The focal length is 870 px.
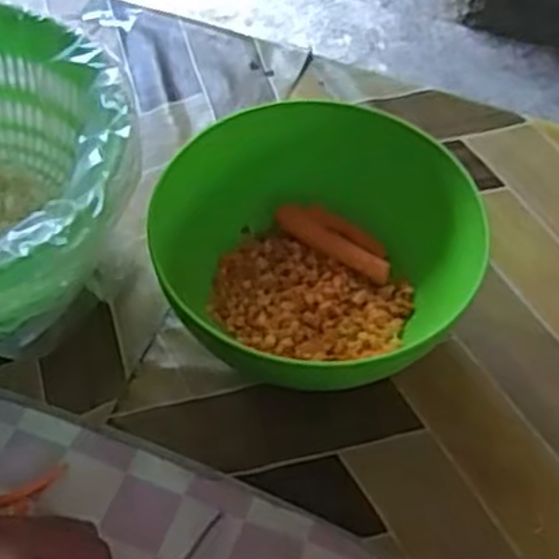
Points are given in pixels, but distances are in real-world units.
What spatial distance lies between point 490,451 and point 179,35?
396mm

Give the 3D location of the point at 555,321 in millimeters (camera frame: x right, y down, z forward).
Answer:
(174, 27, 570)

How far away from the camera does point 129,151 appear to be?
47.1 centimetres

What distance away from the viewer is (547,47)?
218.2 centimetres

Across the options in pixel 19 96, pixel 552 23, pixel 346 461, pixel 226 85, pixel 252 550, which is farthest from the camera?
pixel 552 23

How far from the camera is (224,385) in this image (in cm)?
52.6

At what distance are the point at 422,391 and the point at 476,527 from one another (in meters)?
0.083

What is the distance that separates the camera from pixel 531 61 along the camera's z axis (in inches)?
86.97

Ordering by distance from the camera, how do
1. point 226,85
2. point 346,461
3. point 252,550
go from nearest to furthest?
point 252,550 < point 346,461 < point 226,85

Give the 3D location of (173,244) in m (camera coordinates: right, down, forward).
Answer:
(-0.067, -0.022, 0.548)

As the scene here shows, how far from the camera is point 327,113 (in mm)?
540

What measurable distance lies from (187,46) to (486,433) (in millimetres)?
374

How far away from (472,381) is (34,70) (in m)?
0.338

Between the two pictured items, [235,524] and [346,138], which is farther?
[346,138]

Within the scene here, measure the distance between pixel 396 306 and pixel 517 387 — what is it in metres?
0.086

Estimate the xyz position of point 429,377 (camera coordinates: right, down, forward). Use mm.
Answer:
(88, 59, 528)

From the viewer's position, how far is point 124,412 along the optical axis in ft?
1.686

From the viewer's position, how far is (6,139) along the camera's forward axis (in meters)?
0.592

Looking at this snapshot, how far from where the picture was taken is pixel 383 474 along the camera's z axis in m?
0.502

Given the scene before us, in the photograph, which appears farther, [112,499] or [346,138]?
[346,138]

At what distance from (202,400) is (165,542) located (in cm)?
9.1

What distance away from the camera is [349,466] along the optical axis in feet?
1.656

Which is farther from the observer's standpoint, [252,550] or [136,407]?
[136,407]
